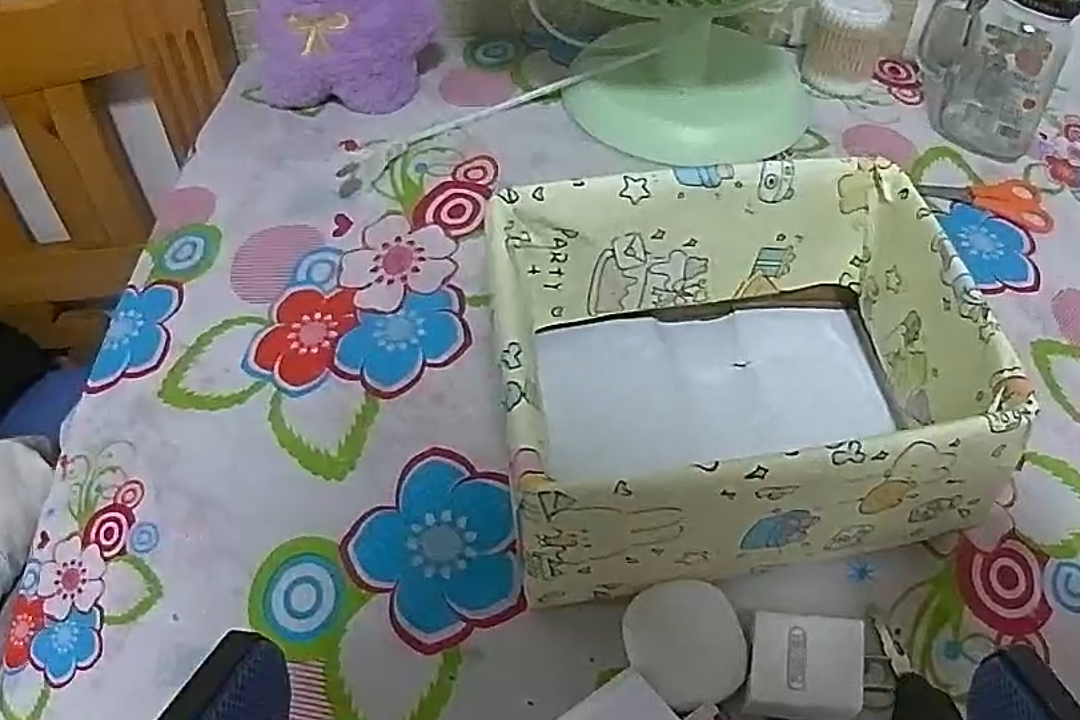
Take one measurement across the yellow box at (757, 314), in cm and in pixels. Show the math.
True size ≈ 17.7 cm
Edge pixels: (738, 166), (789, 561)
Size in the image = √((789 − 738)² + (561 − 166)²) = 398 px
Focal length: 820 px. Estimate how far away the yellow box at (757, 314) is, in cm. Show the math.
Depth = focal length × true size / size in the image = 820 × 17.7 / 398 = 36.5 cm
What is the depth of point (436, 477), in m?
0.371
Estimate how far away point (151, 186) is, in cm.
68.0
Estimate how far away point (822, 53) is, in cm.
56.2
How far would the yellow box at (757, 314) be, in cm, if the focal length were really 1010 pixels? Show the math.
Depth = focal length × true size / size in the image = 1010 × 17.7 / 398 = 44.9 cm
